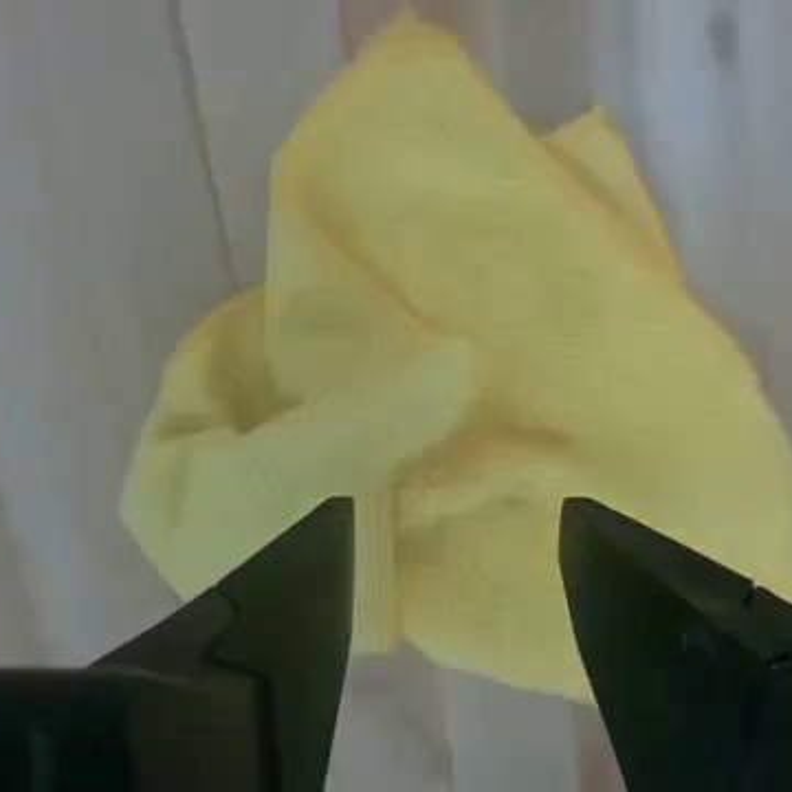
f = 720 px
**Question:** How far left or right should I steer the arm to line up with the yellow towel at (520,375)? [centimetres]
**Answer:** 2.6 centimetres right.

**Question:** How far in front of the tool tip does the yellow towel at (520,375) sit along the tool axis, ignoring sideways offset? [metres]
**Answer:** 0.099 metres.

